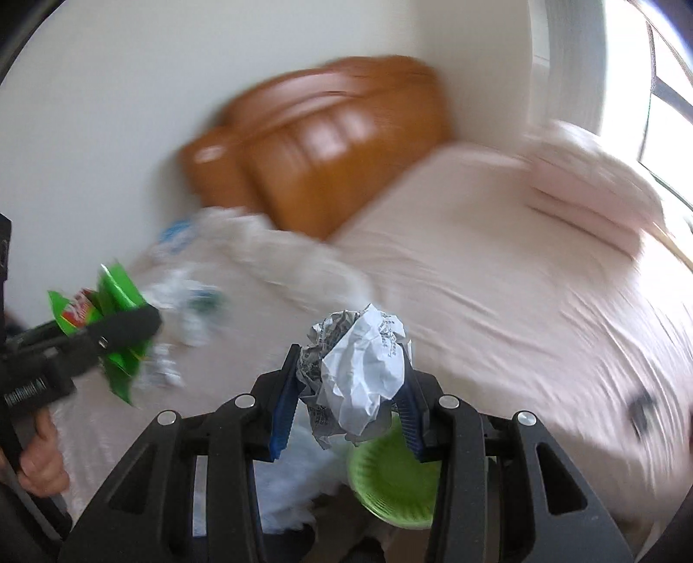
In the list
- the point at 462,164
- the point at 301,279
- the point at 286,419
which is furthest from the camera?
the point at 462,164

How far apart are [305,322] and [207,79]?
28.83 inches

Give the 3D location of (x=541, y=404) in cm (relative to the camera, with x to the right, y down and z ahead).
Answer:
(44.6, 27.2, 44.2)

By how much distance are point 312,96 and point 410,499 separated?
4.010 ft

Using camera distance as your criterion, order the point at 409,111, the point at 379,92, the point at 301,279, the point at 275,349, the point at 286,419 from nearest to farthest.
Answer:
the point at 286,419 → the point at 275,349 → the point at 301,279 → the point at 379,92 → the point at 409,111

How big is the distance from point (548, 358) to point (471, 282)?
1.040 ft

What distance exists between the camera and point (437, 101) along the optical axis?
1201mm

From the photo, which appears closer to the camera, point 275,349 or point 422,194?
point 275,349

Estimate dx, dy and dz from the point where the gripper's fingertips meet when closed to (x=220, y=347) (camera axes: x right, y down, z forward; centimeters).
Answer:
(-17.3, 4.9, 20.4)

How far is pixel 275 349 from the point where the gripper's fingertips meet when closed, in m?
0.21

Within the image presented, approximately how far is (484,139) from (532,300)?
3.962ft

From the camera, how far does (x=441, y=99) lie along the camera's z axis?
1.23 meters

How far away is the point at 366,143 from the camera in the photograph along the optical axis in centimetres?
89.7

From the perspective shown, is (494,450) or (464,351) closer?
(494,450)

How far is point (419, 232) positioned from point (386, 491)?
2.676 feet

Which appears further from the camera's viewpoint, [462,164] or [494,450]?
[462,164]

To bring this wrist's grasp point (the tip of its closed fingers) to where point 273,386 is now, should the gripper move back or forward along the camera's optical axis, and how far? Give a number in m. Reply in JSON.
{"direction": "back", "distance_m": 0.041}

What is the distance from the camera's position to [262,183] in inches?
26.11

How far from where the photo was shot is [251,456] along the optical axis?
0.06 meters

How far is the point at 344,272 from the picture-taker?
378 millimetres

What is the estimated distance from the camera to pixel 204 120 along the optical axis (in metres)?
0.57

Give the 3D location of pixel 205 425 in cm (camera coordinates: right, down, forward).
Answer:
(-4.2, 4.2, 6.5)

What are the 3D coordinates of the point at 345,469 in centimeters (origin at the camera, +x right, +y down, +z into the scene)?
(-0.1, 44.0, 53.0)

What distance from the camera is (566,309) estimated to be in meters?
0.58

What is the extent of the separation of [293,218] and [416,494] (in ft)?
2.81

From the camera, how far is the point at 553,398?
17.41 inches

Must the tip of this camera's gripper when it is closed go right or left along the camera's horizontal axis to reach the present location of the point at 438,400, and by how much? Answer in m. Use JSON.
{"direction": "right", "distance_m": 0.029}
